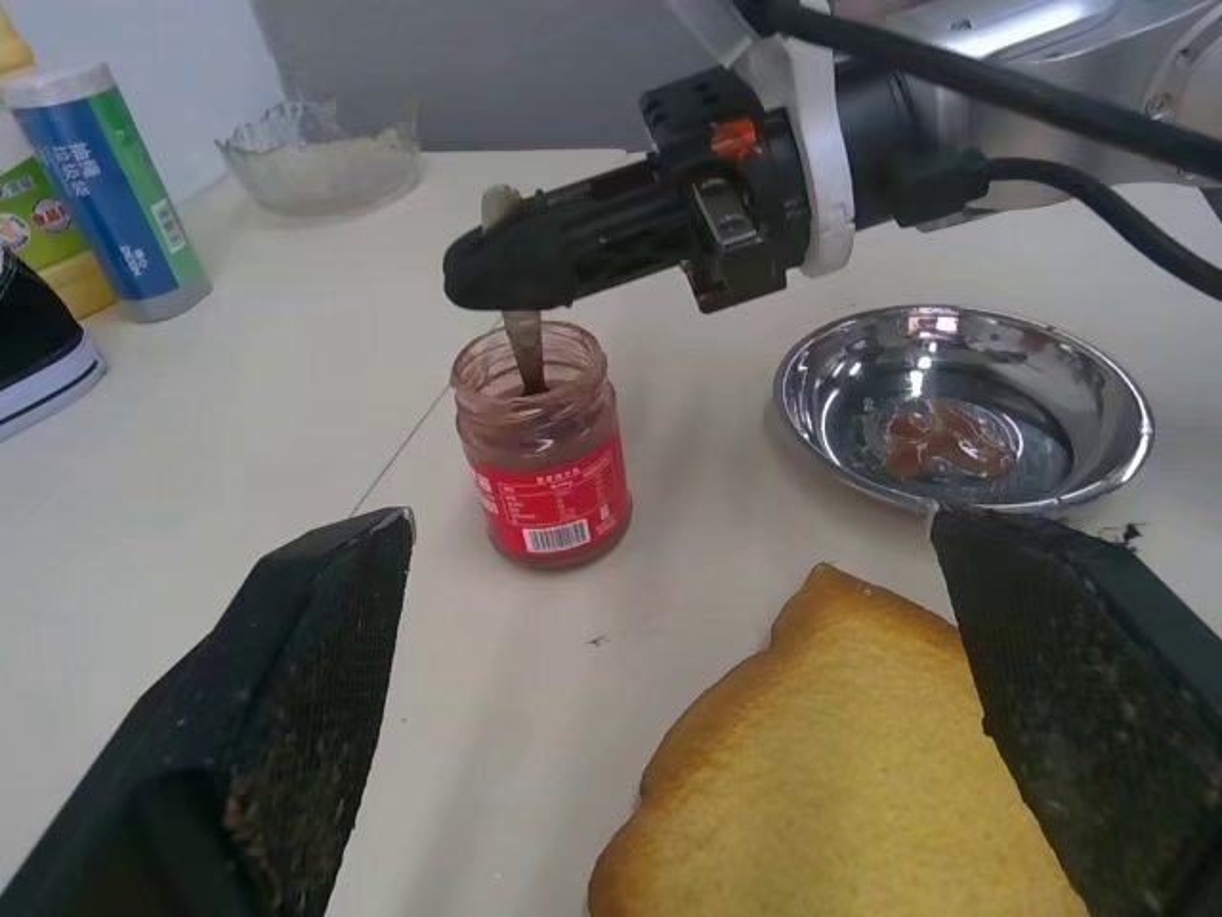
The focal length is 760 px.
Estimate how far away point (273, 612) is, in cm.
6.8
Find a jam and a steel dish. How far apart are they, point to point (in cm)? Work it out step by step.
Jam: pixel (545, 469), depth ≈ 23.7 cm
Steel dish: pixel (965, 405), depth ≈ 31.1 cm
Gap in the image plane ≈ 16.9 cm
Depth gap = 31.1 - 23.7 = 7.4 cm
Straight-line distance = sqrt(gap in the image plane^2 + depth gap^2) = sqrt(16.9^2 + 7.4^2) = 18.4 cm
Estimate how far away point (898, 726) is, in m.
0.20
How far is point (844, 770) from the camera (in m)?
0.19
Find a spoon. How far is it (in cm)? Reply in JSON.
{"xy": [520, 352], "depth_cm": 23.9}
